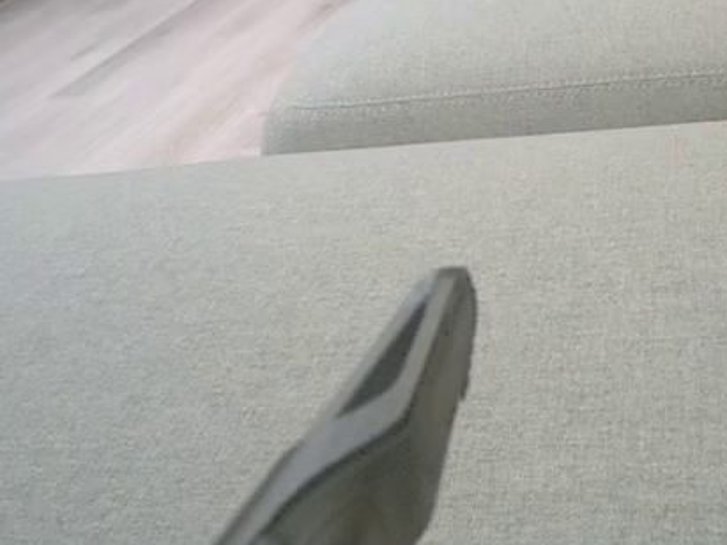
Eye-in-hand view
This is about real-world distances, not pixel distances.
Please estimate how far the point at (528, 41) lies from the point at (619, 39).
7.6 cm

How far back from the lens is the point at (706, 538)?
23.8 cm

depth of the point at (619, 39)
65.4 cm

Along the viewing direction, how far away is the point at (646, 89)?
62.2 cm

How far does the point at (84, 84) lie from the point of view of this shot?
208.3 cm

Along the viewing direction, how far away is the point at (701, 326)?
30.3 cm

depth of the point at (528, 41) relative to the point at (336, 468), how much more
60.9 cm

